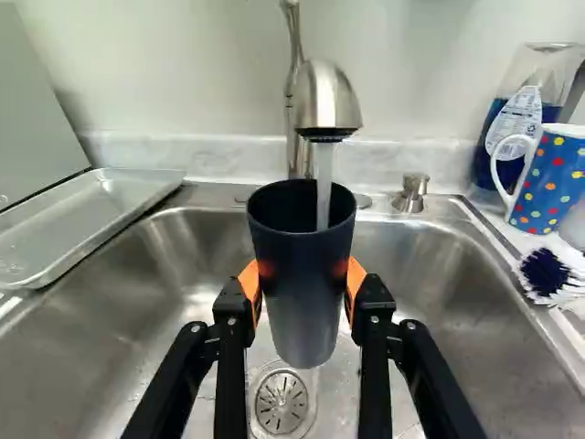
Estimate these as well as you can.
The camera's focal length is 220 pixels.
Question: To set a cup at the far right of the pair in the image, next to which object should it go, the faucet or the blue dotted mug?
Answer: the blue dotted mug

Question: If I pad the canvas so the blue dotted mug ends up centred, which side needs no padding, right or left?
Answer: left

Question: Does `assert z(the faucet) <= z(the blue dotted mug)` pass, with z the distance along the camera's optical axis?
Answer: yes

Question: Scanning this image right to left, as in Arabic, would you reach the metal tray at (51, 230) before or after the centre?
Answer: after

Question: In a left-to-right mirrored copy of this picture, which half holds the metal tray at (51, 230): right or left?
Answer: right

